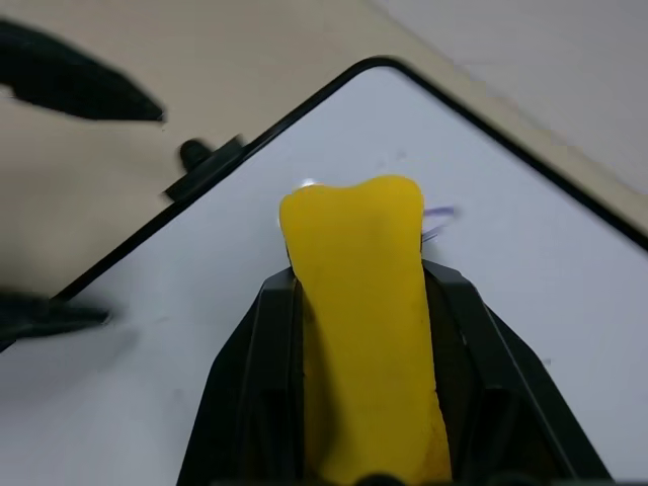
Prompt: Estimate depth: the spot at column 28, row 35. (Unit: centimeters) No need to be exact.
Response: 12 cm.

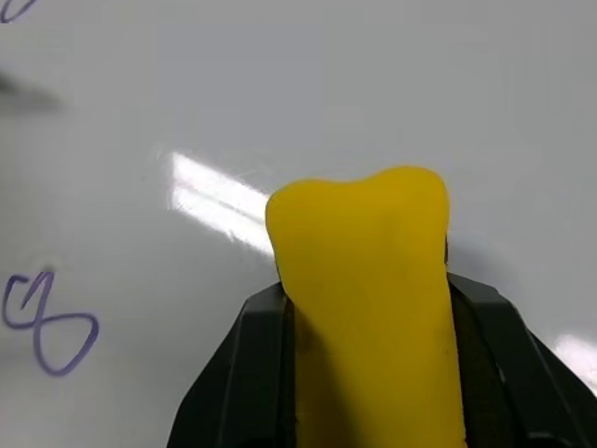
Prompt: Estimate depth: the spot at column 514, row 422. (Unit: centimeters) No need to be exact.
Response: 6 cm.

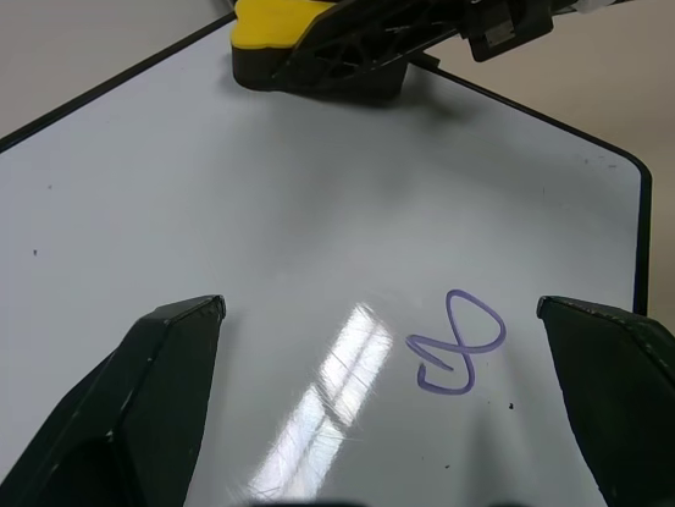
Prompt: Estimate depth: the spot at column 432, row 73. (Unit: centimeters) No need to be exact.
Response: 22 cm.

